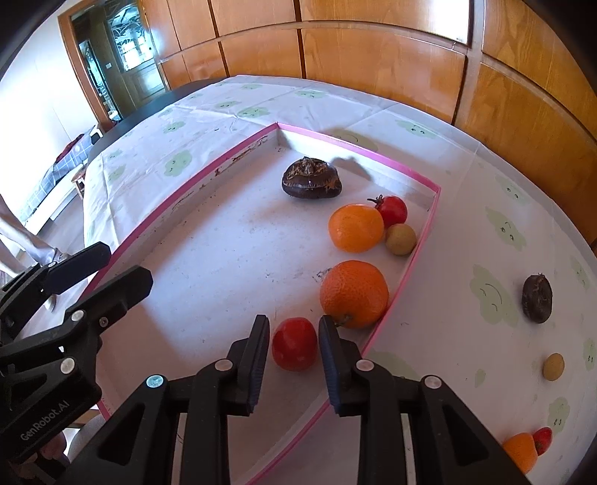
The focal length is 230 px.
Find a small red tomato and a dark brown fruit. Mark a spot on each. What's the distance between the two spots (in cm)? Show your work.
Small red tomato: at (392, 209), depth ~ 15.8 cm
Dark brown fruit: at (311, 178), depth ~ 17.4 cm
Offset across the image ~ 6.6 cm
Depth offset = 17.4 - 15.8 = 1.6 cm
Total distance = sqrt(offset across the image**2 + depth offset**2) = sqrt(6.6**2 + 1.6**2) = 6.8 cm
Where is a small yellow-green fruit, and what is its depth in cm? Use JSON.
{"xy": [400, 238], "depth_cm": 14.7}
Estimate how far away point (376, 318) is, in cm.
11.4
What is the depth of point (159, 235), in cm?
18.2
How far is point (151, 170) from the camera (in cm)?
27.3
